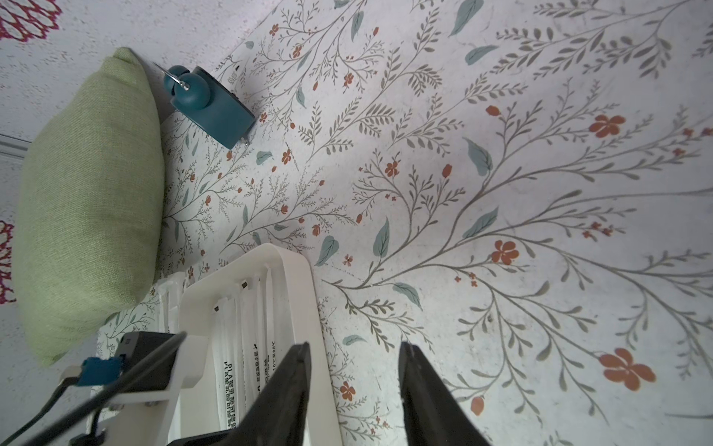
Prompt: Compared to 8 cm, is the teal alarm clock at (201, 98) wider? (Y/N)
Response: N

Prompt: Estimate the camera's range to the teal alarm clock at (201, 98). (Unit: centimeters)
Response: about 28.6 cm

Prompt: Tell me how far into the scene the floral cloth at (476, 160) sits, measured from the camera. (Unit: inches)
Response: about 7.3 in

